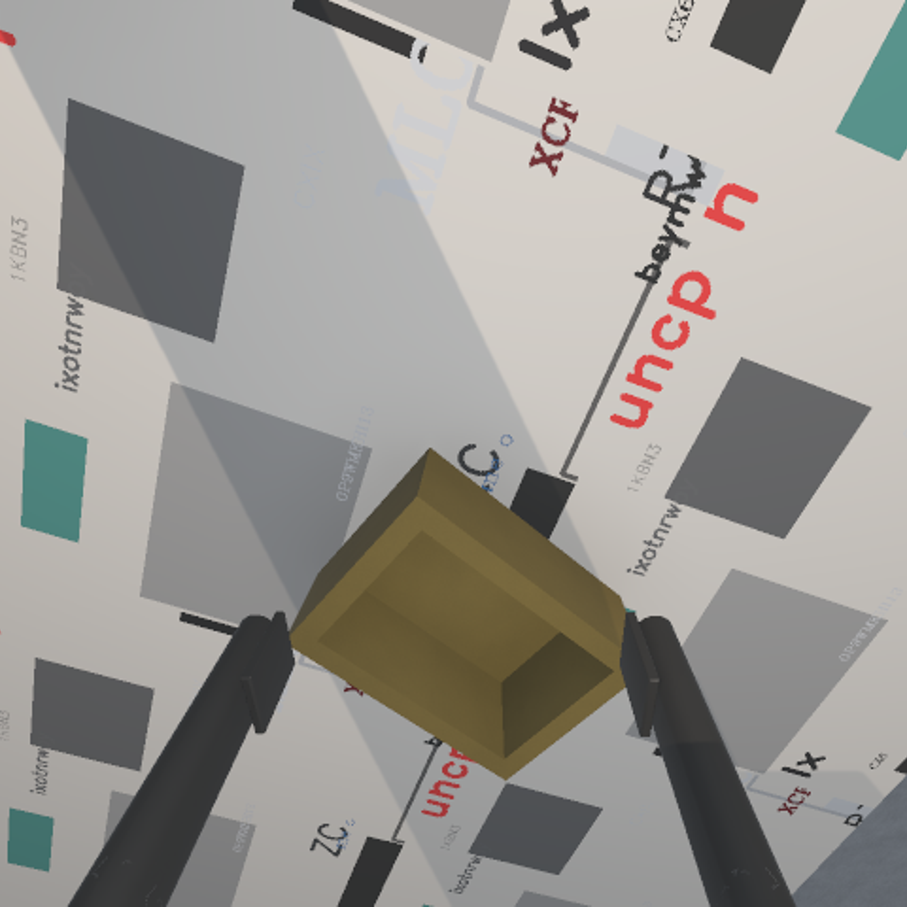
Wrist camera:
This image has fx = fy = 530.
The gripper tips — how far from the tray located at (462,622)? Around 7.2 centimeters to the tray located at (462,622).
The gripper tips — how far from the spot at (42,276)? Around 16.8 centimeters to the spot at (42,276).
